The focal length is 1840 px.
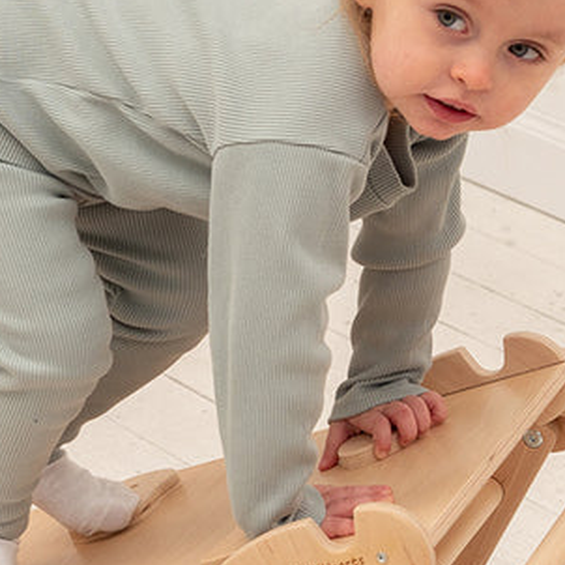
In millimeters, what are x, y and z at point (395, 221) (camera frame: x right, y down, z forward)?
(87, -47, 1420)

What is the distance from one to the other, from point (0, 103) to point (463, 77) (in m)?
0.35

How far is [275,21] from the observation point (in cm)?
127

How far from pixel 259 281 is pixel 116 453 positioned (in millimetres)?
887

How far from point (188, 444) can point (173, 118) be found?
838 mm

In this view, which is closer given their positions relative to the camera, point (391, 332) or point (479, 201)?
point (391, 332)

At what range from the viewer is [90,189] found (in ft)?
4.55

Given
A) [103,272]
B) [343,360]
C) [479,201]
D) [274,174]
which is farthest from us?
[479,201]

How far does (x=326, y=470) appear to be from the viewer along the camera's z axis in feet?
4.72

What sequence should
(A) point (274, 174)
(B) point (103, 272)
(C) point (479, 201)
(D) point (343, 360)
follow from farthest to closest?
1. (C) point (479, 201)
2. (D) point (343, 360)
3. (B) point (103, 272)
4. (A) point (274, 174)

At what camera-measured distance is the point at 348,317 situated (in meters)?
2.40

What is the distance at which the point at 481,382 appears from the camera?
1.50 meters

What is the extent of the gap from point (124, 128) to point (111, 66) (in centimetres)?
4

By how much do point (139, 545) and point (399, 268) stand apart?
298 mm

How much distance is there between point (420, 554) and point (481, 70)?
12.5 inches

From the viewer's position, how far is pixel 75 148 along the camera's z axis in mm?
1353

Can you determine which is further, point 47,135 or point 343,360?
point 343,360

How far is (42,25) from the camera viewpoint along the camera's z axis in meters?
1.35

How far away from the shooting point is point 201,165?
131cm

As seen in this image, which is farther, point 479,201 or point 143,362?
point 479,201

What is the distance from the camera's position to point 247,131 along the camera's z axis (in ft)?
3.97

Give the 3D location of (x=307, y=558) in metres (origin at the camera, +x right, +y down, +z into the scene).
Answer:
(0.02, 0.18, 1.21)

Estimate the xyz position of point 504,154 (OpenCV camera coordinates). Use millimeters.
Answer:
(333, -193, 2771)
